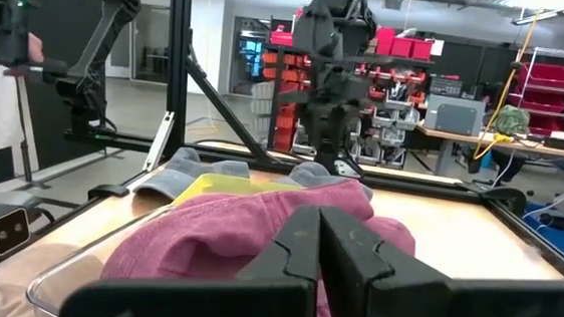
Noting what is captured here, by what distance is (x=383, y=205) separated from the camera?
641 millimetres

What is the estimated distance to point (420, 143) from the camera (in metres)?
2.528

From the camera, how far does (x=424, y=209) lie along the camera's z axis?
25.52 inches

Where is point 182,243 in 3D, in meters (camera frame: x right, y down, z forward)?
(-0.057, 0.048, 0.185)

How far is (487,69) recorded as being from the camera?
349.7 cm

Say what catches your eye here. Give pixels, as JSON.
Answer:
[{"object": "maroon hats", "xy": [235, 237]}]

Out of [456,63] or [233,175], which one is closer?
[233,175]

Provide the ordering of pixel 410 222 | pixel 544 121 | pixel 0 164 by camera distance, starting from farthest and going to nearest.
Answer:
pixel 544 121, pixel 0 164, pixel 410 222

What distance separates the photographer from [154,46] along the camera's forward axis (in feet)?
14.753

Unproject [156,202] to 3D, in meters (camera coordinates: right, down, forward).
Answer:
(-0.209, 0.072, 0.538)

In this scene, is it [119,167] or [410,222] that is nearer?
[410,222]

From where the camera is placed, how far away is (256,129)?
2.721 meters

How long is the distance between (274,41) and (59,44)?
1.561 m

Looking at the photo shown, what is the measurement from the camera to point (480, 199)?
70.4 cm

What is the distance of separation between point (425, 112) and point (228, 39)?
11.069 ft

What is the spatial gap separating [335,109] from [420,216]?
0.854 ft

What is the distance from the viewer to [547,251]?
20.32 inches

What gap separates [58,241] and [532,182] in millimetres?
4073
